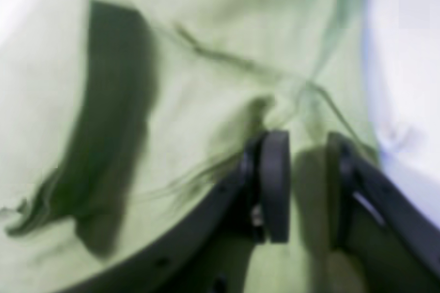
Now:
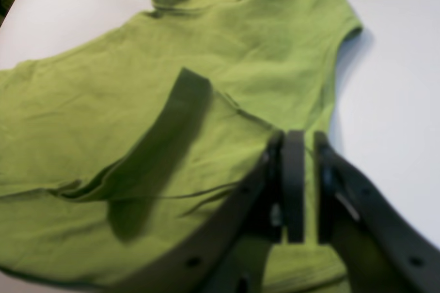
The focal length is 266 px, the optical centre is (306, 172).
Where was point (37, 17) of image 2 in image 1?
out of view
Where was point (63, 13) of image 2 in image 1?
out of view
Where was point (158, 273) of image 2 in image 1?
on the gripper
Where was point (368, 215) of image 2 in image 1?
on the gripper
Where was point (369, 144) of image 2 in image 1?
out of view
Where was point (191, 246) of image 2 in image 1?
on the gripper
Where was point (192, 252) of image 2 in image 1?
on the gripper
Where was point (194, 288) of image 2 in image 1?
on the gripper
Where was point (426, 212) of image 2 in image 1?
out of view
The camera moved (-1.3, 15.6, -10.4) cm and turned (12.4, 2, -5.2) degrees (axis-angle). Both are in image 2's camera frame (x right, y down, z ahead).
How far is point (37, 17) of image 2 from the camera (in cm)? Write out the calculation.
Match in image 1: out of view, so can't triangulate
Depth by eye ≈ 41.3 cm
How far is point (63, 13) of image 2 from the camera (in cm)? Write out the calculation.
Match in image 1: out of view, so can't triangulate
Depth by eye ≈ 38.8 cm
